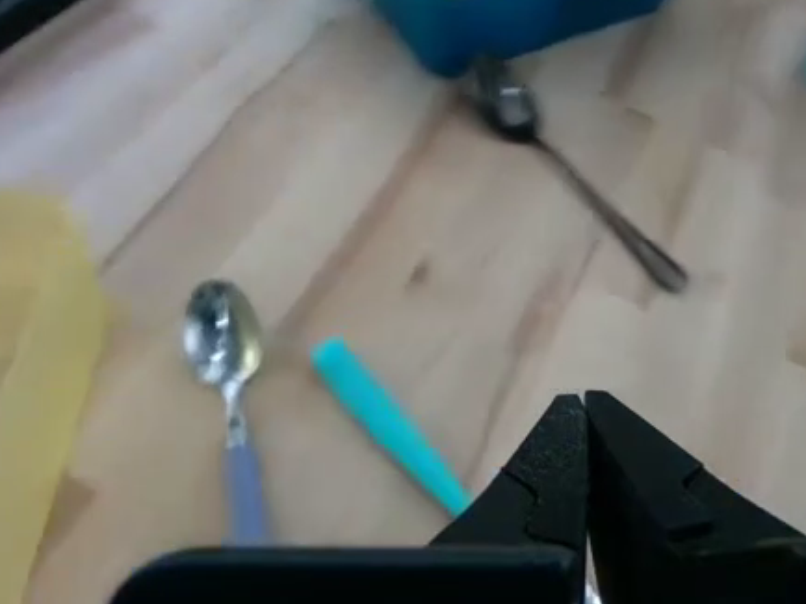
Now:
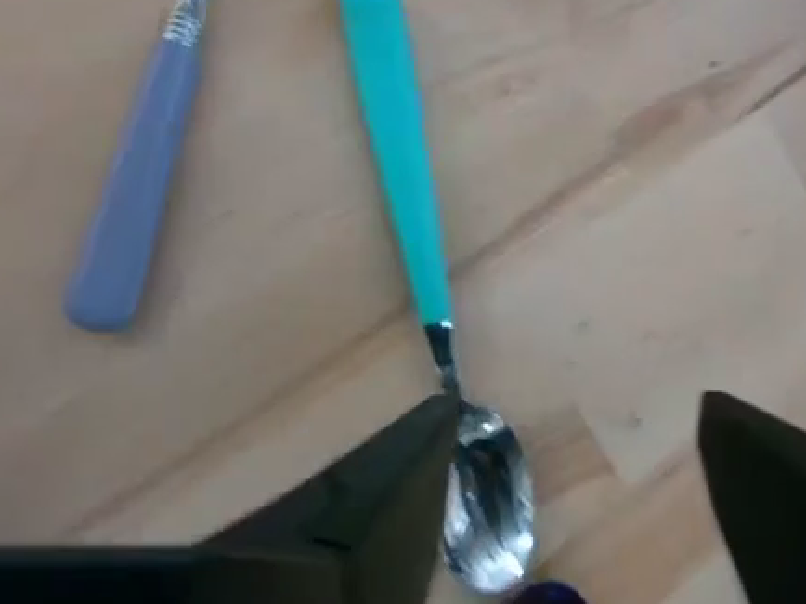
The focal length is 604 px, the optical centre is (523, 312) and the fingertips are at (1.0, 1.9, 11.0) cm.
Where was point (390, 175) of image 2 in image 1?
[395, 446]
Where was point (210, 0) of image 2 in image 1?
[243, 407]
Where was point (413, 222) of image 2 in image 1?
[423, 464]
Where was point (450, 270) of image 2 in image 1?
[463, 481]
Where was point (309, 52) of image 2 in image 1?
[312, 403]
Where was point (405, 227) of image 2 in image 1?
[421, 476]
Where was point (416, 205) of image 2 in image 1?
[420, 454]
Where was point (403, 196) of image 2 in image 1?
[410, 453]
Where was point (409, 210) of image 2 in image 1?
[418, 459]
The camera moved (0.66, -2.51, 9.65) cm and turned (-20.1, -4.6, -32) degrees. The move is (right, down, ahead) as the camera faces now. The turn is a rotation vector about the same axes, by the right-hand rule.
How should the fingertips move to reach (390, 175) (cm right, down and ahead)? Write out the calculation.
Same point in image 1: (395, 446)
Lens distortion: small
With the camera's turn undone = (395, 446) rotated by (20.1, 4.6, 32) degrees = (450, 168)
Shift in x = 450 - 390 = 60 px
Pixels from centre = 450 - 523 = -73 px
Depth = (focal length × move right - pixels from centre × move ahead) / shift = (604 × 0.66 - (-73) × 9.65) / 60 = (398.64 - (-704.45)) / 60 = 1103.09 / 60 = 18.4 cm
Right of the camera = (x - centre x) × depth / focal length = (390 - 523) × 18.4 / 604 = -4.1 cm
Down from the camera = (y - centre y) × depth / focal length = (175 - 312) × 18.4 / 604 = -4.2 cm
Offset = (right, down, depth) - fingertips = (-4.1, -4.2, 18.4) - (1.0, 1.9, 11.0) = (-5.1, -6.1, 7.4) cm
If I closed now, would that point be between the fingertips? no
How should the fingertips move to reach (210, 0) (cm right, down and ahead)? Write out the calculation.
Same point in image 1: (243, 407)
Lens distortion: small
With the camera's turn undone = (243, 407) rotated by (20.1, 4.6, 32) degrees = (337, 50)
Shift in x = 337 - 210 = 127 px
Pixels from centre = 337 - 523 = -186 px
Depth = (focal length × move right - pixels from centre × move ahead) / shift = (604 × 0.66 - (-186) × 9.65) / 127 = (398.64 - (-1794.9)) / 127 = 2193.54 / 127 = 17.3 cm
Right of the camera = (x - centre x) × depth / focal length = (210 - 523) × 17.3 / 604 = -9.0 cm
Down from the camera = (y - centre y) × depth / focal length = (0 - 312) × 17.3 / 604 = -8.9 cm
Offset = (right, down, depth) - fingertips = (-9.0, -8.9, 17.3) - (1.0, 1.9, 11.0) = (-10.0, -10.8, 6.3) cm
If I closed now, would that point be between the fingertips? no
